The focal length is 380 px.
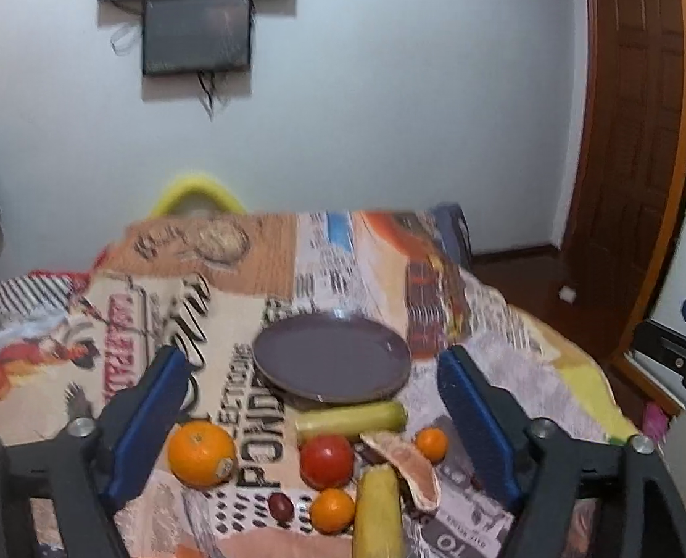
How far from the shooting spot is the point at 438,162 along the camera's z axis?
65.92 inches

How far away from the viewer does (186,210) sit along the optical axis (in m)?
1.35

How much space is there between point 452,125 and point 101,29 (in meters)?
1.54

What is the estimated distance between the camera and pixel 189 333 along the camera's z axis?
0.46 meters

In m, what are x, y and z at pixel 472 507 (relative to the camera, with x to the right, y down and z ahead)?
(0.119, 0.206, 0.282)

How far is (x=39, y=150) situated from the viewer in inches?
40.76

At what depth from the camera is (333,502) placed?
261 mm

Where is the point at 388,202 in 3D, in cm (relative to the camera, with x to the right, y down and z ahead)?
(20.7, -34.3, 167.8)

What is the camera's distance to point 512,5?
1.41m

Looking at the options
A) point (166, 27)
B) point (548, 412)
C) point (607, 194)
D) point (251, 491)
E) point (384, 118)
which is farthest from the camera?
point (607, 194)

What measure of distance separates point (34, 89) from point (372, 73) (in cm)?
135.7

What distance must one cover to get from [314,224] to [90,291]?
1.509ft

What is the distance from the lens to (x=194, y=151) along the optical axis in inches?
50.67

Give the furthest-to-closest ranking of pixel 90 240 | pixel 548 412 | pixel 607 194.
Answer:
pixel 607 194, pixel 90 240, pixel 548 412

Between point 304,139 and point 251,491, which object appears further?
point 304,139

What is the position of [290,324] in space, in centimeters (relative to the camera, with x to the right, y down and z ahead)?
(-7.1, 6.2, 51.2)

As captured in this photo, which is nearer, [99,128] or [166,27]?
[166,27]

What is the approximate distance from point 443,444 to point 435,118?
1.54m

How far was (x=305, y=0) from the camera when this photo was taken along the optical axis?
1.15 m

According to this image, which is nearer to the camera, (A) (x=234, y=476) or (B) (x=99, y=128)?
(A) (x=234, y=476)

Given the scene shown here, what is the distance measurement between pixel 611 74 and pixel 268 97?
1861 mm

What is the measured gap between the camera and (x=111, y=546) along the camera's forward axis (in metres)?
0.04

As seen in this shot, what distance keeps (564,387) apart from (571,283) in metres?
1.85
